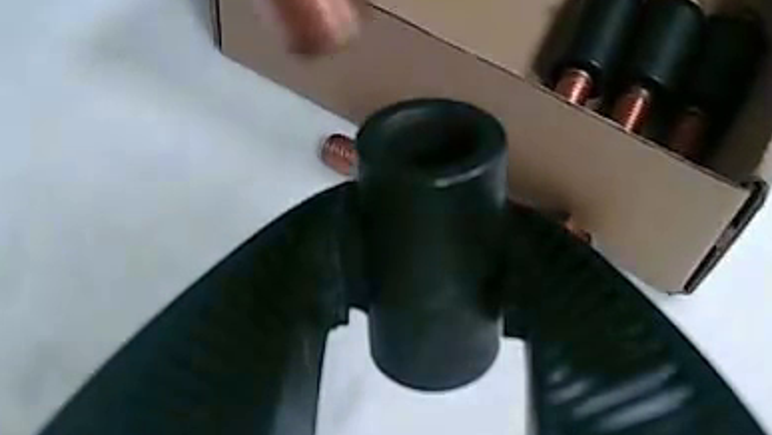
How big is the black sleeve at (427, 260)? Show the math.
Physical size ≈ 4.2 cm
Edges: (423, 389), (433, 98)
Apparent size = √((433 - 423)² + (389 - 98)²) = 291 px
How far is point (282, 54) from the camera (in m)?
0.254
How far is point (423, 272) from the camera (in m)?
0.118
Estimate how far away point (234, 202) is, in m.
0.237
